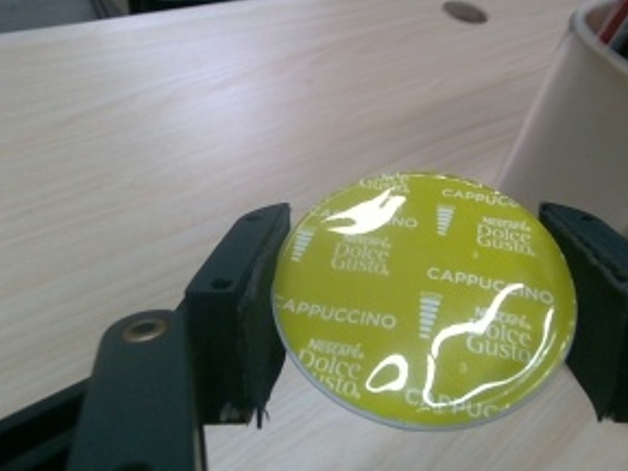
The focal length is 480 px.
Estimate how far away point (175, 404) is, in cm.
5.2
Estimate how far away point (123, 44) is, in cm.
35.1
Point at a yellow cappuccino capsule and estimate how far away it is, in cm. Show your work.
Position in the image: (424, 302)
Opposite edges: (273, 300), (574, 300)
Span in pixels = 574 - 273 = 301 px
Actual span ~ 5.0 cm
Distance = focal length * actual span / span in pixels = 480 * 5.0 / 301 = 8.0 cm
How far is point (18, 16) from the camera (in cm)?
139.5
